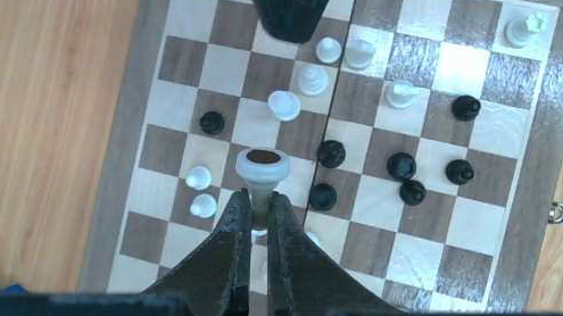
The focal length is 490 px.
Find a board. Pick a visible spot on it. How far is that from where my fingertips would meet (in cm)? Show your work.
Where the fingertips would meet: pixel (261, 203), depth ≈ 14.9 cm
Board: pixel (443, 254), depth ≈ 30.5 cm
Ahead = object depth − fingertip depth = 30.5 − 14.9 = 15.6 cm
Right of the fingertips ≈ 11.2 cm
Down from the fingertips ≈ 5.0 cm
Distance = √(ahead² + right² + down²) = √(15.6² + 11.2² + 5.0²) = 19.8 cm
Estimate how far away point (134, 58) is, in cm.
33.8
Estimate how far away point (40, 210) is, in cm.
37.5
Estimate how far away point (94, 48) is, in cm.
36.8
